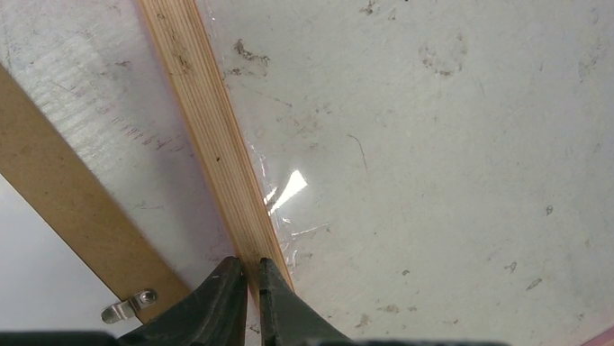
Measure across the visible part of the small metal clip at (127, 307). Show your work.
Real span ≈ 2.4 cm
Edge pixels: (102, 320), (157, 294)
Span in the image = √((157 - 102)² + (320 - 294)²) = 61 px
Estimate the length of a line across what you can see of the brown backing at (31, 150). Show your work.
Real span ≈ 2.3 cm
Edge pixels: (5, 176), (53, 129)
Span in the image = √((53 - 5)² + (176 - 129)²) = 67 px
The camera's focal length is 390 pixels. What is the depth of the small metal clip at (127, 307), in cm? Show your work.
Distance = focal length · real span / span in the image = 390 · 2.4 / 61 = 15.3 cm
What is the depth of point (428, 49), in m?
0.169
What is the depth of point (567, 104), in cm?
20.0
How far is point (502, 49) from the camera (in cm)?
18.0
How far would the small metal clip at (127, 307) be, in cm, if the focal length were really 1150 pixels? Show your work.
Distance = focal length · real span / span in the image = 1150 · 2.4 / 61 = 45.2 cm
